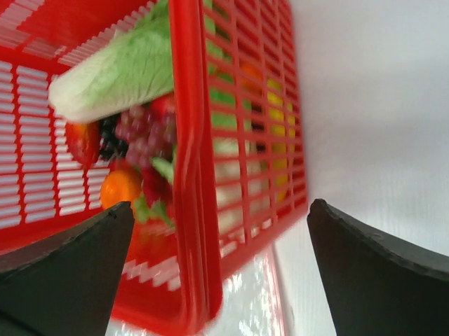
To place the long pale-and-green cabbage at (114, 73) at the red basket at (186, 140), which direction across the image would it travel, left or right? Right
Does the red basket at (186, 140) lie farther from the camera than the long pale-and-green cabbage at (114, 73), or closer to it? Closer
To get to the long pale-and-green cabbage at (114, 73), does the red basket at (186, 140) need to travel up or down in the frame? Up
